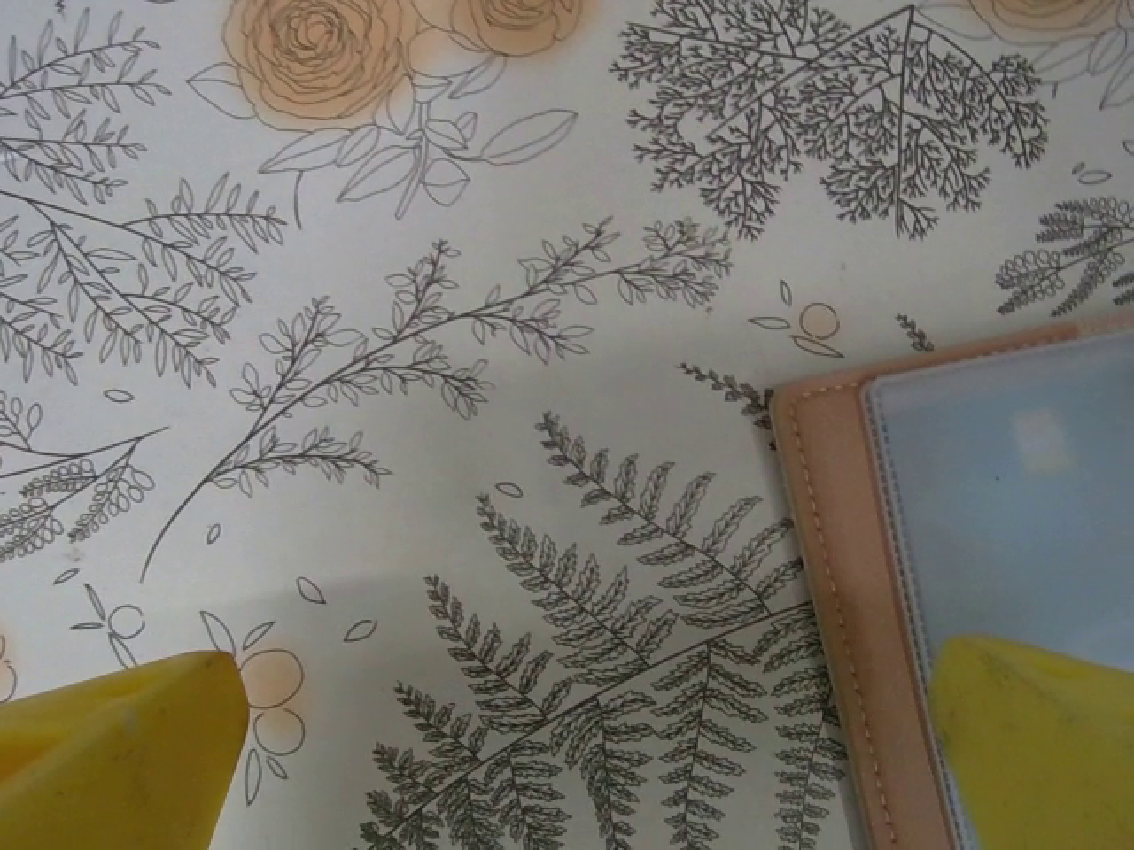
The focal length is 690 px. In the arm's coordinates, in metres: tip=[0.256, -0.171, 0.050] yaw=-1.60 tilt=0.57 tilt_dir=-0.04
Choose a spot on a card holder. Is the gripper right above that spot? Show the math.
Card holder: pixel (895, 450)
Going straight down, the gripper lands at: (584, 631)
Gap right in the image ≈ 0.057 m
Gap up in the image ≈ 0.033 m
Image right, in the arm's axes = (cos(yaw), sin(yaw)) = (cos(-1.60), sin(-1.60)) = (-0.029, -1.000)
Image up, in the arm's axes = (-sin(yaw), cos(yaw)) = (1.000, -0.029)
Move = gap right × image right + gap up × image up = 0.057 × (-0.029, -1.000) + 0.033 × (1.000, -0.029) = (0.031, -0.058) m
New position = tip + move = (0.256, -0.171) + (0.031, -0.058) = (0.287, -0.229) m
Distance to move = √(0.031² + (-0.058)²) = 0.066 m
Lined up (within 0.02 m)? 0.066 ≥ 0.02, so no
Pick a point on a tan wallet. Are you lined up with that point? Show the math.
Tan wallet: pixel (821, 417)
Going straight down, the gripper lands at: (584, 631)
Gap right in the image ≈ 0.044 m
Gap up in the image ≈ 0.038 m
Image right, in the arm's axes = (cos(yaw), sin(yaw)) = (cos(-1.60), sin(-1.60)) = (-0.029, -1.000)
Image up, in the arm's axes = (-sin(yaw), cos(yaw)) = (1.000, -0.029)
Move = gap right × image right + gap up × image up = 0.044 × (-0.029, -1.000) + 0.038 × (1.000, -0.029) = (0.037, -0.045) m
New position = tip + move = (0.256, -0.171) + (0.037, -0.045) = (0.293, -0.216) m
Distance to move = √(0.037² + (-0.045)²) = 0.058 m
Lined up (within 0.02 m)? 0.058 ≥ 0.02, so no
